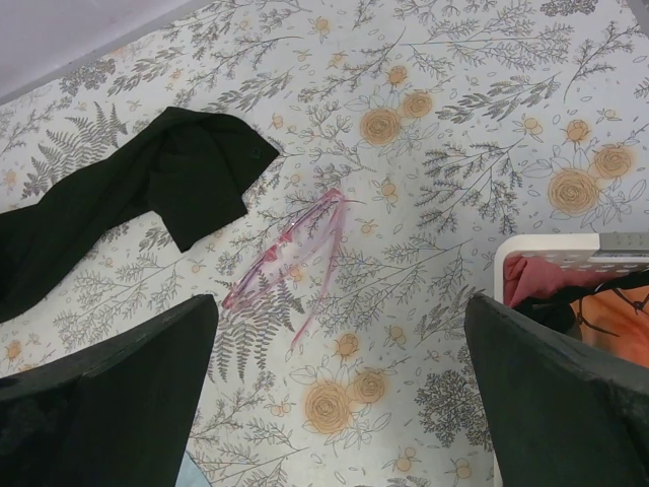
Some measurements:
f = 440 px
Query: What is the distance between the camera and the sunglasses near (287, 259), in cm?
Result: Maybe 42.1 cm.
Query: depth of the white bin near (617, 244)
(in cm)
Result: Its depth is about 26.7 cm.
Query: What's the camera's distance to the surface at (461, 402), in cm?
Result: Somewhere near 35.1 cm.
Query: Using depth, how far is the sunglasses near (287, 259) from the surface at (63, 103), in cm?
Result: roughly 36.3 cm
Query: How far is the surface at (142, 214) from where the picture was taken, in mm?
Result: The camera is 478 mm from the surface at (142, 214).
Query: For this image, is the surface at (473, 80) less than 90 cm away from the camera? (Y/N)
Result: Y
